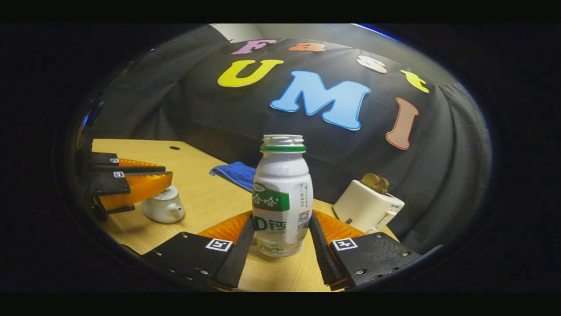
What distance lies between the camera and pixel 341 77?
0.475 metres

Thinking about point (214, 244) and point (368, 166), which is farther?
point (368, 166)

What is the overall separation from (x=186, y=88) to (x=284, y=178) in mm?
943

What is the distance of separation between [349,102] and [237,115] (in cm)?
52.9

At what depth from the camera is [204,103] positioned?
666mm

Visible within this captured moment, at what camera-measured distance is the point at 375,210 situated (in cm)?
29.9

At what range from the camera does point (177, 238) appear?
0.068 meters

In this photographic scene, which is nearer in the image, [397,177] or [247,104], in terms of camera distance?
[397,177]

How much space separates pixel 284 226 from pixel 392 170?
606mm

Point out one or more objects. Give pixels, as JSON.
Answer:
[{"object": "table", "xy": [206, 199]}, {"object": "uncapped water bottle", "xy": [282, 197]}, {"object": "teapot", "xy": [164, 208]}]

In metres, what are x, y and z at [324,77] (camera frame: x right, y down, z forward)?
(0.219, -0.484, 0.499)

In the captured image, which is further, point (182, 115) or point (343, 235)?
point (182, 115)

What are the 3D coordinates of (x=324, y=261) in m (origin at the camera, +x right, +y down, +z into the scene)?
(0.031, 0.066, 0.072)

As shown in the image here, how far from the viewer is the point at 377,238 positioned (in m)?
0.070

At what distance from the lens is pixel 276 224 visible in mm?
117

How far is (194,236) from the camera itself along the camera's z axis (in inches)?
3.00

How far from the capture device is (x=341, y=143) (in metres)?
0.524

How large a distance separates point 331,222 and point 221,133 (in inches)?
28.39
